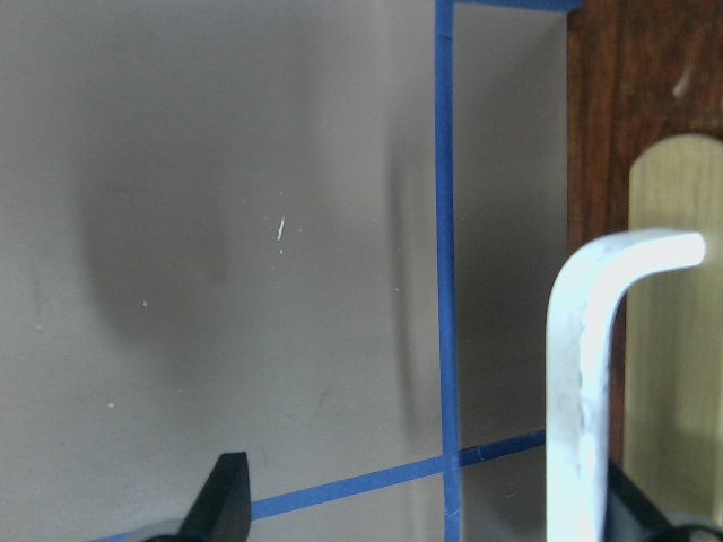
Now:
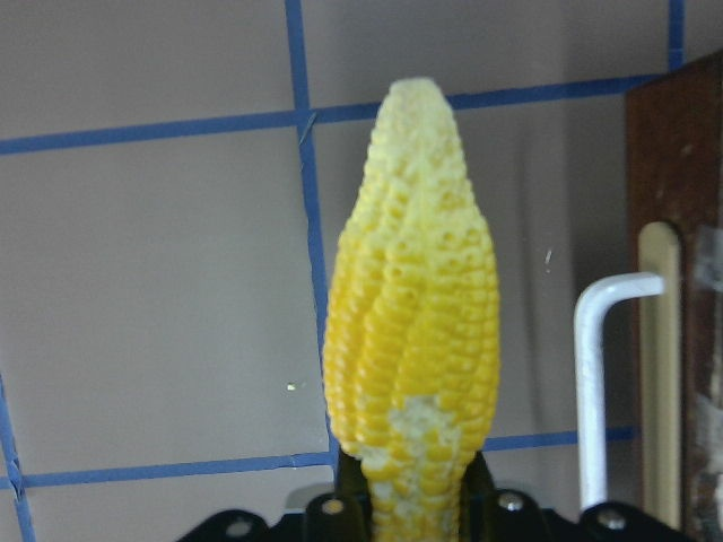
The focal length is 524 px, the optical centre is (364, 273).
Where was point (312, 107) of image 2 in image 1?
out of view
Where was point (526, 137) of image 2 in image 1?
[242, 40]
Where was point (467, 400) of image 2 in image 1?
moved
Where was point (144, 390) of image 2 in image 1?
out of view
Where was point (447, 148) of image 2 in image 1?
moved
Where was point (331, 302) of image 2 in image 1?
out of view
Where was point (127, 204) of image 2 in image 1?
out of view
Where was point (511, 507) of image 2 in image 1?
on the gripper
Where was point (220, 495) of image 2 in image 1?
out of view
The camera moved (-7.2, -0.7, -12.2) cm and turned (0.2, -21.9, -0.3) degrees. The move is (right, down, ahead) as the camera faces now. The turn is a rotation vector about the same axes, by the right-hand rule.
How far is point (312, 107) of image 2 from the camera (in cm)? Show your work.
In image 1: out of view, so can't triangulate
Depth by eye ≈ 34.4 cm
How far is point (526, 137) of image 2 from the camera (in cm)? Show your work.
In image 1: (242, 40)
Lens distortion: small
Without the rotation = (242, 40) rotated by (-0.2, 21.9, 0.3) degrees = (446, 45)
Parallax in y = 45 - 137 = -92 px
Pixels from centre = 45 - 273 = -228 px
Depth = (focal length × move down - pixels from centre × move ahead) / parallax = (524 × (-0.7) - (-228) × (-12.2)) / (-92) = (-366.8 - 2781.6) / (-92) = -3148.4 / (-92) = 34.2 cm
